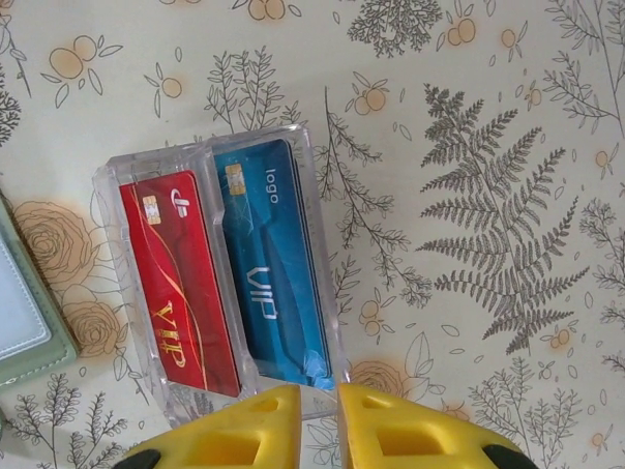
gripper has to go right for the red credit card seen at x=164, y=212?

nope

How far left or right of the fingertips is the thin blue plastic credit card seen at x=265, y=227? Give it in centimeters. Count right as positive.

-1.8

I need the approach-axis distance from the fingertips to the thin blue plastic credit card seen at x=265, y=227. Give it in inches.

2.5

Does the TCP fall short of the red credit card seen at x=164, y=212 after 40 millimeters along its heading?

yep

